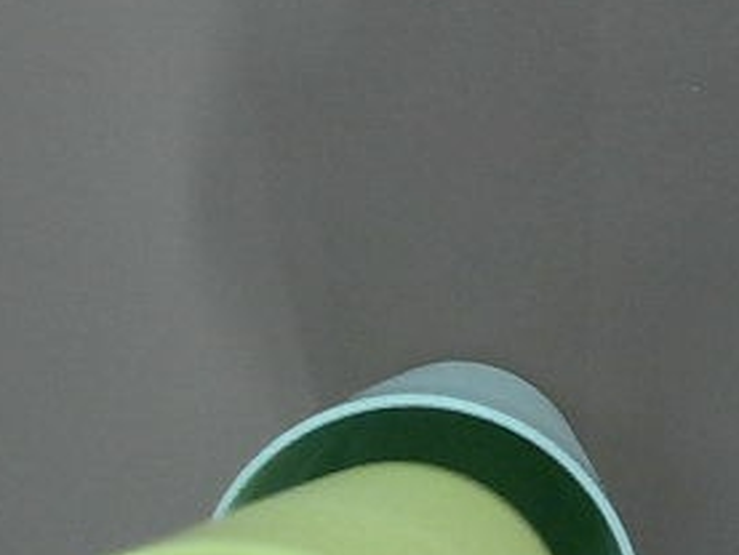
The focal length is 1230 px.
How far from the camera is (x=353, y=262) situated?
294 mm

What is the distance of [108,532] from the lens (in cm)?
31.3

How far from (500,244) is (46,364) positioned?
0.377 feet

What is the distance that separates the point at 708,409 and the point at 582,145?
0.067 meters

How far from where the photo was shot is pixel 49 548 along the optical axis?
1.036ft

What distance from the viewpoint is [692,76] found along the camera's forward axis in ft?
0.904

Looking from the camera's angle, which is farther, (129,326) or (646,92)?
(129,326)

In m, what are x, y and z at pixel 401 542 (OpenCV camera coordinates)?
(0.004, 0.034, 0.167)

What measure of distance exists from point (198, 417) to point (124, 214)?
5.2 centimetres

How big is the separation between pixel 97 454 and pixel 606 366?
12.5 cm

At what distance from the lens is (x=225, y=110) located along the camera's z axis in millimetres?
295

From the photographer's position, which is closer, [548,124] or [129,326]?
[548,124]

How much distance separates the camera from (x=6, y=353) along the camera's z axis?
0.312m

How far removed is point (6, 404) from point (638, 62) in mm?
174

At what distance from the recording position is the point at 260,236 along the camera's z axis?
0.297 m

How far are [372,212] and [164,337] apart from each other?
5.9 cm

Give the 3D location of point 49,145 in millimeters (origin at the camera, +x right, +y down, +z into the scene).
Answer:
(-78, -32, 304)

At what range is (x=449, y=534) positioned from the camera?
17.5 cm

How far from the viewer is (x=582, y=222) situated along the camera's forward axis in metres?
0.284

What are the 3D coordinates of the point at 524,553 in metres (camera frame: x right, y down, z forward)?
(0.023, 0.041, 0.187)
